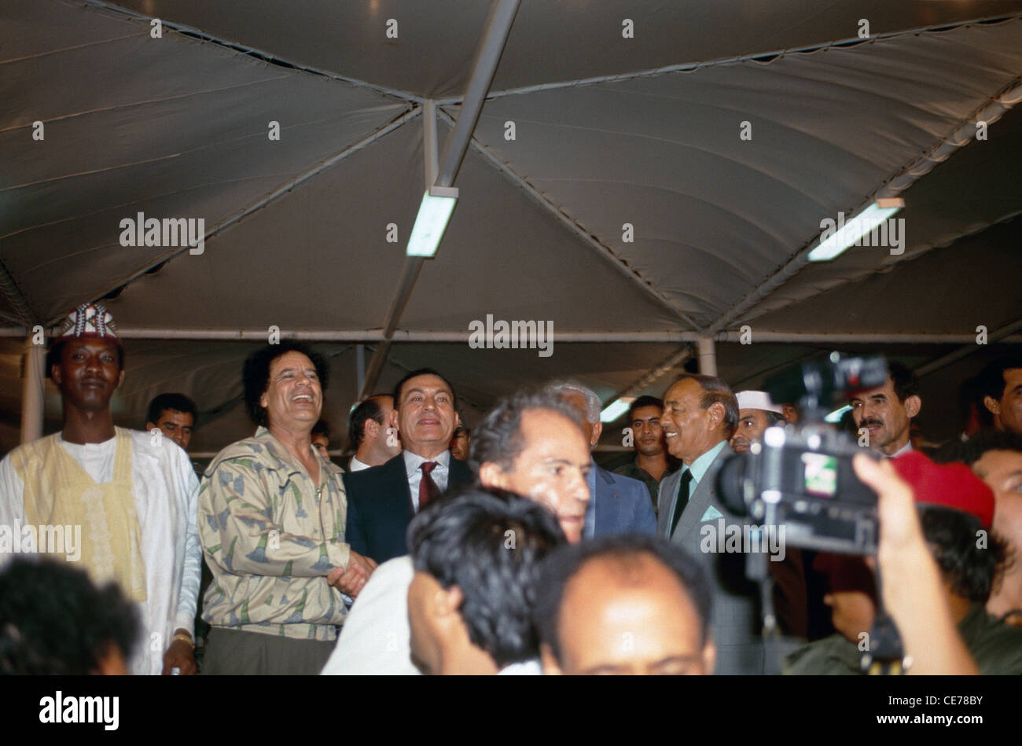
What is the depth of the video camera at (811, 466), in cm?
130.6
